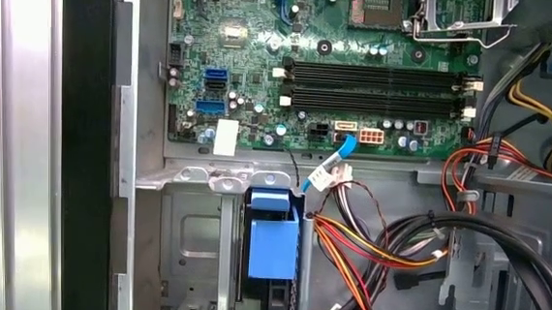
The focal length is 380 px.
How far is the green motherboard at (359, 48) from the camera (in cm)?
30.0
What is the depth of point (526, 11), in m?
0.265
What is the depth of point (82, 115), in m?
0.145
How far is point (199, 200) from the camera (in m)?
0.322
